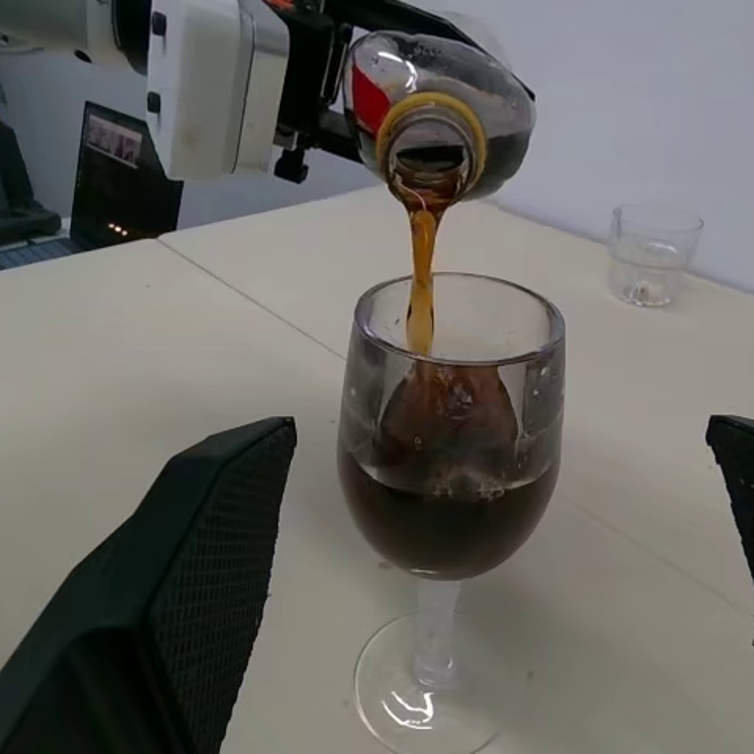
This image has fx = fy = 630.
Measured across, the bottle comes to 1.9 inches.
